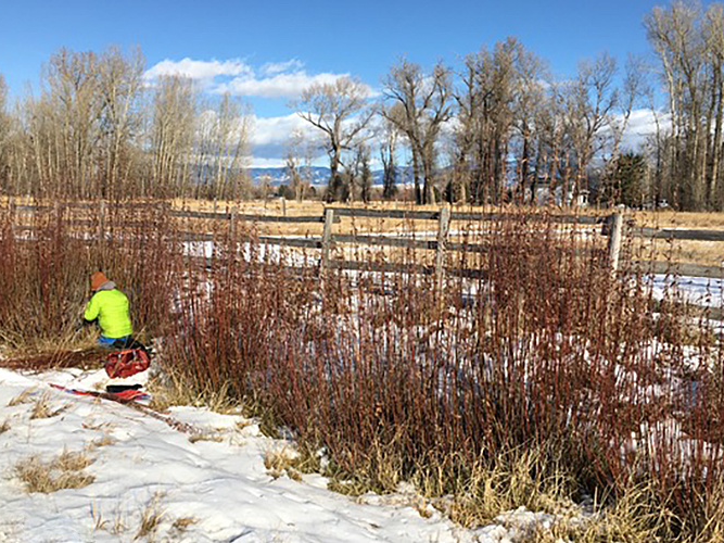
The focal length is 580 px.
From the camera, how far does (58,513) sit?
8.85 feet

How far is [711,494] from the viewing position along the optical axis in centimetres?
278

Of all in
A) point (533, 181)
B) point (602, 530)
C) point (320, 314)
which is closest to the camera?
point (602, 530)

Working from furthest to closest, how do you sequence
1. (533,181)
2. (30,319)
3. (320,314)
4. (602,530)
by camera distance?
(30,319)
(320,314)
(533,181)
(602,530)

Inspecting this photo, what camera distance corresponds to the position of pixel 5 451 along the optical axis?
3329mm

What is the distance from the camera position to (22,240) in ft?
21.6

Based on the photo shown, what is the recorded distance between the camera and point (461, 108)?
153ft

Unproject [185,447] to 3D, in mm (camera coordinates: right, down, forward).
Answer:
(-1139, 1140, 3790)

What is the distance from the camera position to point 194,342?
489 centimetres

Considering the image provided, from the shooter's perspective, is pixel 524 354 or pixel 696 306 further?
pixel 696 306

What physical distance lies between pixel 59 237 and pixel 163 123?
157ft

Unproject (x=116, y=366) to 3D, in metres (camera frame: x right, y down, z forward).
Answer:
(-2.08, 0.81, 5.02)

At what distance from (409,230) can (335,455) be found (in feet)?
4.93

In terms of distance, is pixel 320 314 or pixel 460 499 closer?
pixel 460 499

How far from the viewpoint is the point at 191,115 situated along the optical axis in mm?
53185

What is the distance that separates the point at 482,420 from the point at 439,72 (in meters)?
46.3

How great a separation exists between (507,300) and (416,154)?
4527 cm

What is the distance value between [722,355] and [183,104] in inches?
2116

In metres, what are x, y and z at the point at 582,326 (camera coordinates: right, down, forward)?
(1.24, 0.31, 3.19)

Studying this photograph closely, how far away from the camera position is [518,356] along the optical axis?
3.27 metres

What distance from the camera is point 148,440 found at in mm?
3726

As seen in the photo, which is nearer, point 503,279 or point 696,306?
point 503,279

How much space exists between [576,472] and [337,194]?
49544 mm
